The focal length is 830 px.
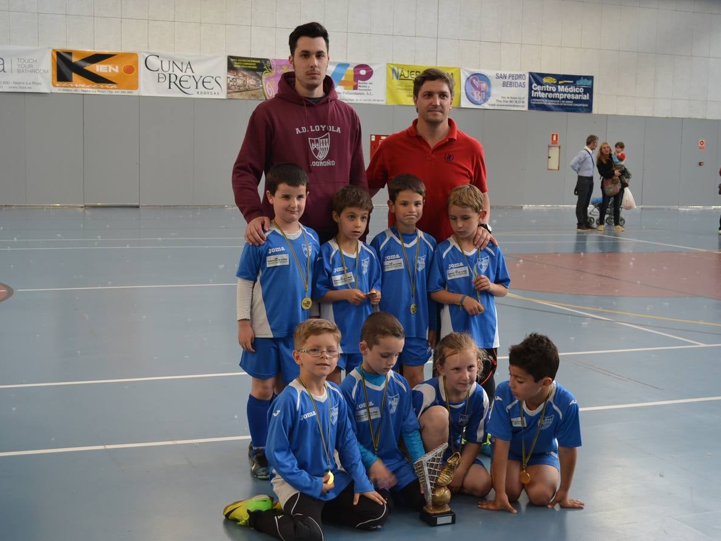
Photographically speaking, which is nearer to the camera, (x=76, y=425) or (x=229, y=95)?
(x=76, y=425)

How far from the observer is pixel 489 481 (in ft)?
13.7

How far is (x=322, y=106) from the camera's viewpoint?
461cm

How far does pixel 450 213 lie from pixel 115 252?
8946mm

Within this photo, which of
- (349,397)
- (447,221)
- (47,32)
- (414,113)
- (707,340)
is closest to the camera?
(349,397)

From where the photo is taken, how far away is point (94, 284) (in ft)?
32.1

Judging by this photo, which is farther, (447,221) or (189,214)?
(189,214)

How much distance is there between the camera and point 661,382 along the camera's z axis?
620 centimetres

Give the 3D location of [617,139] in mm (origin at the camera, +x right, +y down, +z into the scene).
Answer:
(7814, -3976, 25308)

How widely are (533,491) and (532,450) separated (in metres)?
0.22

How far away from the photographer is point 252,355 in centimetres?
440

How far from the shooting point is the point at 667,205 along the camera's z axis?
26499mm

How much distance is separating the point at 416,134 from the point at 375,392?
1626 millimetres

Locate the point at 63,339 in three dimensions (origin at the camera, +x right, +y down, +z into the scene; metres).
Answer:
(-2.55, 0.59, 7.12)

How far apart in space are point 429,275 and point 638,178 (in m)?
23.0

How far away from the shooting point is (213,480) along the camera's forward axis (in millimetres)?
4229

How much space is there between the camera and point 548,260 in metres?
13.0

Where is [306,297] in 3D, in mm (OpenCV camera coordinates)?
(-288, 145, 4410)

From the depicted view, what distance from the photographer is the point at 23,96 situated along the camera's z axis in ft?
64.8

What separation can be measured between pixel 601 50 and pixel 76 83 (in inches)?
592

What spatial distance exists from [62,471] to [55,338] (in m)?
3.12

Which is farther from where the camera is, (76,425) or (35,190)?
(35,190)

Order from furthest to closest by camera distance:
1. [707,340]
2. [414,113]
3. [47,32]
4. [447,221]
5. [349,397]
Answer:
[414,113]
[47,32]
[707,340]
[447,221]
[349,397]
